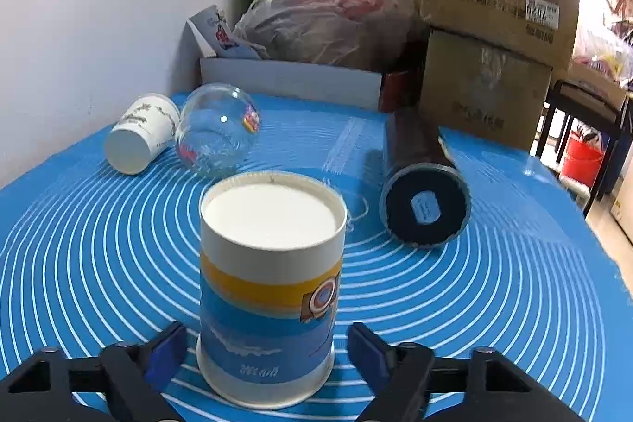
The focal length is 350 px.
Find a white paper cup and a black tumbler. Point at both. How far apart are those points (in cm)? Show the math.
White paper cup: pixel (273, 231), depth ~ 10.1 cm
Black tumbler: pixel (425, 198), depth ~ 22.1 cm
Gap in the image plane ~ 10.7 cm
Depth gap = 22.1 - 10.1 = 12.0 cm
Straight-line distance = sqrt(gap in the image plane**2 + depth gap**2) = sqrt(10.7**2 + 12.0**2) = 16.1 cm
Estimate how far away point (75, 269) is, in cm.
21.0
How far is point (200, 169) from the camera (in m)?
0.31
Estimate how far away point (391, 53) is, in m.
0.58
